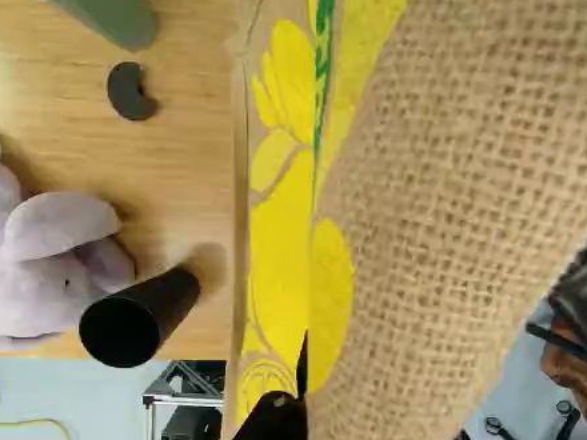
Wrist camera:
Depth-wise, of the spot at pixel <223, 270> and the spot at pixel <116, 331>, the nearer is the spot at pixel <116, 331>.
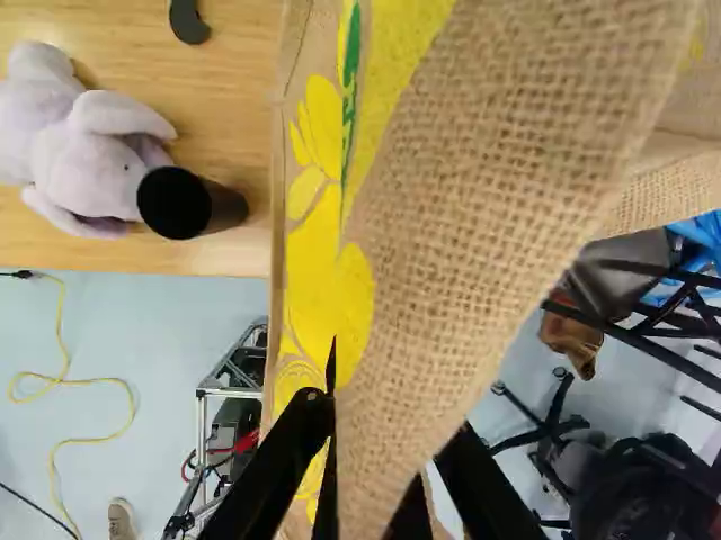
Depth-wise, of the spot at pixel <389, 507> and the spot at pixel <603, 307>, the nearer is the spot at pixel <389, 507>.
